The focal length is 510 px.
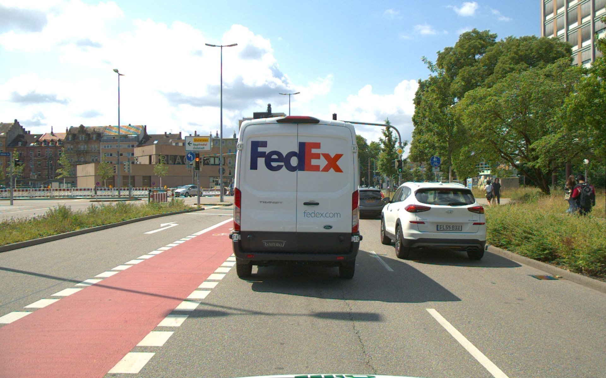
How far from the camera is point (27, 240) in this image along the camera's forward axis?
40.0ft

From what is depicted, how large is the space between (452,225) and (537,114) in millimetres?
27035

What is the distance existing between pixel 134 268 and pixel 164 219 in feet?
41.7

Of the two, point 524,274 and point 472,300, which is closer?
point 472,300

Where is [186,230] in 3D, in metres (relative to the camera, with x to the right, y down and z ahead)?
(-4.02, 1.41, 16.91)

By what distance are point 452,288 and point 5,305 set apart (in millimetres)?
6246

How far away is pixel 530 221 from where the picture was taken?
11319 mm

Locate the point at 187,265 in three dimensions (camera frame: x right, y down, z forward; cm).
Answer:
(-229, 145, 970)

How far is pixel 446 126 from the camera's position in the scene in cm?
1984

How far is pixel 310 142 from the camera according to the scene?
7649 millimetres

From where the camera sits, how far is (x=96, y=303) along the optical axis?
658 cm

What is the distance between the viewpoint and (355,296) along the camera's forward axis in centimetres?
716

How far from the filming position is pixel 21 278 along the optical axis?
8153 millimetres

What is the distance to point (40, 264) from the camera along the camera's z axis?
9.55 meters

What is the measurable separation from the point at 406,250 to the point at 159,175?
65.6 m

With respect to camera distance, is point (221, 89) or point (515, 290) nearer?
point (515, 290)

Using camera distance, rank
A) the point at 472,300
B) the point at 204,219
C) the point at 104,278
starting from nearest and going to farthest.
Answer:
the point at 472,300, the point at 104,278, the point at 204,219

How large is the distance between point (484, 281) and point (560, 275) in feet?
5.75

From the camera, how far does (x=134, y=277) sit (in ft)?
28.0

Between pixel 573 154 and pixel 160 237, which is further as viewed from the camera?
pixel 573 154

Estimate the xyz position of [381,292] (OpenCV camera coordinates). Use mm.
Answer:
(1090, 1514, 7578)

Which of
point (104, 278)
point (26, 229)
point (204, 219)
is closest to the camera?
point (104, 278)

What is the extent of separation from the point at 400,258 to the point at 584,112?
35.3ft
